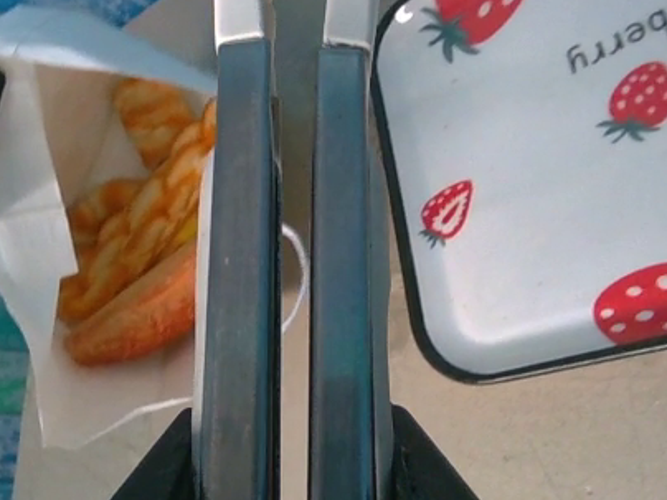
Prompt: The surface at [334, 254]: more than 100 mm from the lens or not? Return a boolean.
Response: false

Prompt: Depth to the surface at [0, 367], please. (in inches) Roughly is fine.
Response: 32 in

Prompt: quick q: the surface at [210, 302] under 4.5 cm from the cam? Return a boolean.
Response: false

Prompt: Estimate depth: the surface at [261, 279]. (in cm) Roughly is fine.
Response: 8 cm

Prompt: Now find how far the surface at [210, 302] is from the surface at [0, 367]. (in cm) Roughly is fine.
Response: 85 cm

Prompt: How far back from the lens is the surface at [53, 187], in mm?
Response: 360 mm

